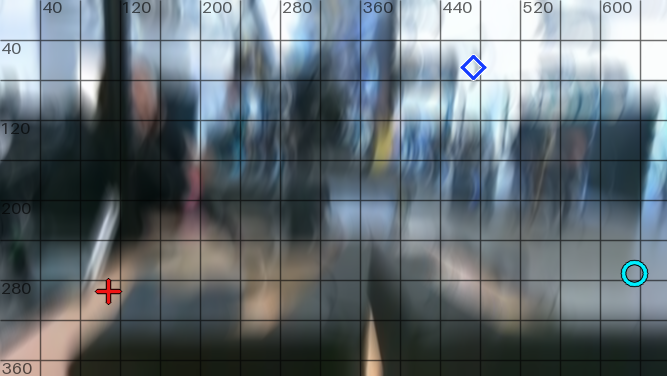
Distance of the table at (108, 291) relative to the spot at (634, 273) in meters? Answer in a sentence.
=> The direct distance between the spot at (634, 273) and the table at (108, 291) works out to 3.93 metres.
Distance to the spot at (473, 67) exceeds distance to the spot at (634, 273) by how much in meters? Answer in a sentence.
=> Seen from the camera, the spot at (473, 67) lies further off than the spot at (634, 273) by about 1.65 metres.
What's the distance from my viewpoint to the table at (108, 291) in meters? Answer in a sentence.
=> Seen from the camera, the table at (108, 291) lies at a depth of 0.58 metres.
